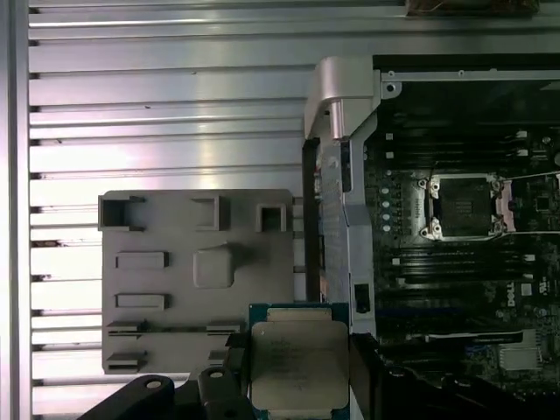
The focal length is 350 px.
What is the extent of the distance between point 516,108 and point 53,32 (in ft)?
1.699

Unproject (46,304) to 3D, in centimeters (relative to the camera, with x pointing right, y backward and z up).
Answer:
(-27.0, -39.7, -10.5)

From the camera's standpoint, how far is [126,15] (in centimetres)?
41.0

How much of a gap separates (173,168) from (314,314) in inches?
12.03

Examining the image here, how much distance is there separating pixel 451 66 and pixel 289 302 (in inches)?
11.03

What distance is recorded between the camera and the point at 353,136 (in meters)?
0.252

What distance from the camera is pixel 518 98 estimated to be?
11.89 inches

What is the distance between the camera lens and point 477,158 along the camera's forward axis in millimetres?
388

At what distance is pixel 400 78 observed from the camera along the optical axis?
0.790 feet

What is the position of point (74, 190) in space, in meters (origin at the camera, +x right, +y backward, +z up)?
(-0.240, -0.401, 0.028)

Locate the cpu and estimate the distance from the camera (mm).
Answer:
(297,368), 145 mm

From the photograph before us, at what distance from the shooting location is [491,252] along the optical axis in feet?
1.265

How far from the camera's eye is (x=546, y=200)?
0.390m

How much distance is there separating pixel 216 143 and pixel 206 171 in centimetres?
3.4

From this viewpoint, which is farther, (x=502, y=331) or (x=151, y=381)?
(x=502, y=331)

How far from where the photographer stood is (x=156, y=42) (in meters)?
0.409

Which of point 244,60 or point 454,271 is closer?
point 454,271

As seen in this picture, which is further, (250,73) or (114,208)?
(250,73)
